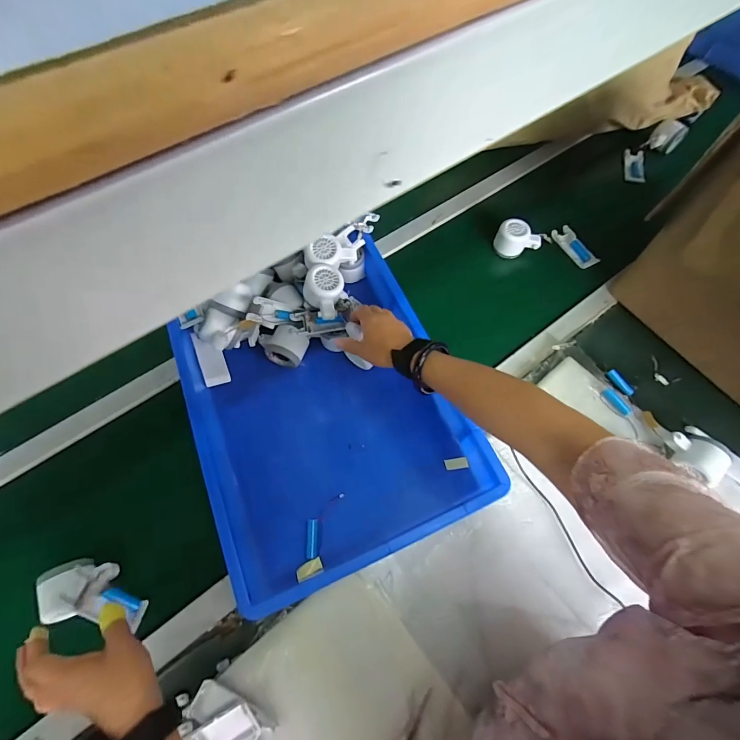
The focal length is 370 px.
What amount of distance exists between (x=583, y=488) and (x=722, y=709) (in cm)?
13.4

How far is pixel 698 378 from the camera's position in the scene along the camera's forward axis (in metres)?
0.63

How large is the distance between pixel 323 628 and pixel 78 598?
29.4 centimetres

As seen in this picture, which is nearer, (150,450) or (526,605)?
(526,605)

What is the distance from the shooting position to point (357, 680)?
0.48 metres

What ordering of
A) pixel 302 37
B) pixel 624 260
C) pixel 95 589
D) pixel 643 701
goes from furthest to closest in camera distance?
1. pixel 624 260
2. pixel 95 589
3. pixel 643 701
4. pixel 302 37

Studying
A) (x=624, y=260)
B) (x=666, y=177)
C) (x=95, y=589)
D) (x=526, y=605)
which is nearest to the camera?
(x=95, y=589)

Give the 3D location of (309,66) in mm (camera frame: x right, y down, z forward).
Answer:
(-12, -60, 73)

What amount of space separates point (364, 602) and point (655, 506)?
39.0 centimetres

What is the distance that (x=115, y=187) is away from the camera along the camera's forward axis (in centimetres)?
6.9

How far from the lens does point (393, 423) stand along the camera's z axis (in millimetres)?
595

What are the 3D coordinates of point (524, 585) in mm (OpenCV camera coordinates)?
(217, 303, 520)

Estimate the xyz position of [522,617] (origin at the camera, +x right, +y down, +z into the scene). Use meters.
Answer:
(0.208, 0.338, 0.504)

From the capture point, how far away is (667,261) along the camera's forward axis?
1.958ft

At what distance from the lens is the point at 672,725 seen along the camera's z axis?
0.21 meters

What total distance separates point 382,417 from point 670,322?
1.703 ft

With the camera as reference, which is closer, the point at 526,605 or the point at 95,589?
the point at 95,589

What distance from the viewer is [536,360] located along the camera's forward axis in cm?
63.6

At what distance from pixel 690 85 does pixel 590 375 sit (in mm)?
774

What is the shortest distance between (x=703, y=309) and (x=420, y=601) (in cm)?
60.0

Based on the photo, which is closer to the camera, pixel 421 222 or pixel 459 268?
pixel 459 268

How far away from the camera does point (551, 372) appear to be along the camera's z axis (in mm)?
630

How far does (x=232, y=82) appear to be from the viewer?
6.6cm
